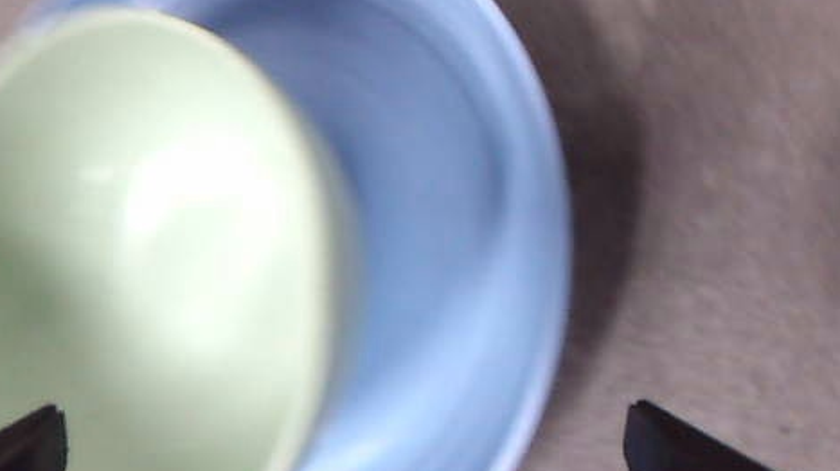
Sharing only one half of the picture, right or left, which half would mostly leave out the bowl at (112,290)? Right
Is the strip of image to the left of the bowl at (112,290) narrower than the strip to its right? Yes
